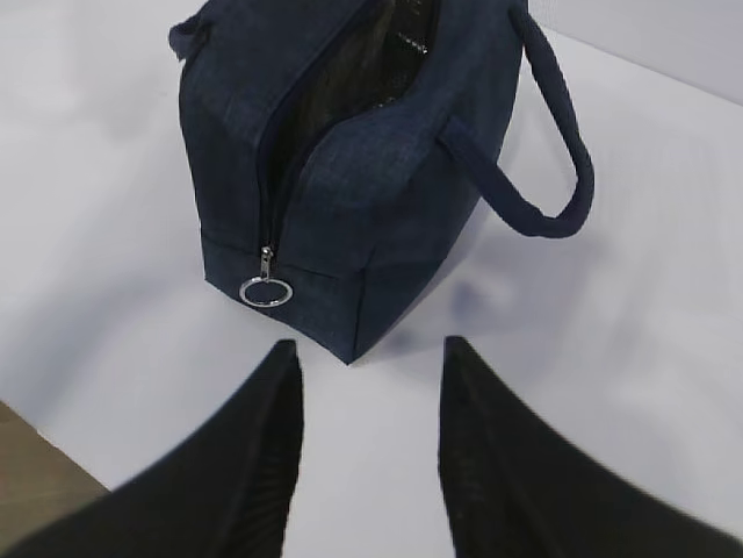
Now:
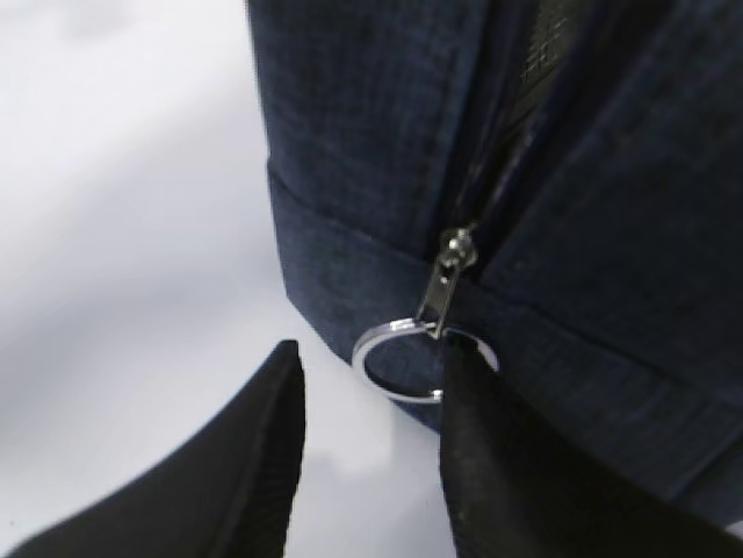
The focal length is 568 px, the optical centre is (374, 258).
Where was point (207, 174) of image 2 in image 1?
[144, 226]
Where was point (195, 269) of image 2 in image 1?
[151, 277]
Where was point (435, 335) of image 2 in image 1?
[267, 281]
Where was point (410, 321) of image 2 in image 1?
[258, 277]
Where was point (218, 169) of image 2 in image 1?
[149, 222]
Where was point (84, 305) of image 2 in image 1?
[96, 304]
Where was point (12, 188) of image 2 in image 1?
[27, 250]
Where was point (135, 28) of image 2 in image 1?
[69, 138]
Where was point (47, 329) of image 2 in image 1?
[79, 319]
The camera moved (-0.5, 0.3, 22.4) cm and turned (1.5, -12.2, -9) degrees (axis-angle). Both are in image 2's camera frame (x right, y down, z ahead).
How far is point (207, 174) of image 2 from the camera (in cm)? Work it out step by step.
Match in image 1: (144, 226)
Lens distortion: small
Corrected for the turn = (144, 226) rotated by (-1.5, 12.2, 9) degrees = (281, 218)
Shift in x = 281 - 207 = 74 px
Pixels from centre = 281 - 374 = -93 px
Depth = (focal length * move right - pixels from centre * move ahead) / shift = (568 * (-0.5) - (-93) * 22.4) / 74 = (-284 - (-2083.2)) / 74 = 1799.2 / 74 = 24.3 cm
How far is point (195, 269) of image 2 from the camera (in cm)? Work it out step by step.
Match in image 1: (151, 277)
Lens distortion: small
Corrected for the turn = (151, 277) rotated by (-1.5, 12.2, 9) degrees = (280, 266)
Shift in x = 280 - 195 = 85 px
Pixels from centre = 280 - 374 = -94 px
Depth = (focal length * move right - pixels from centre * move ahead) / shift = (568 * (-0.5) - (-94) * 22.4) / 85 = (-284 - (-2105.6)) / 85 = 1821.6 / 85 = 21.4 cm
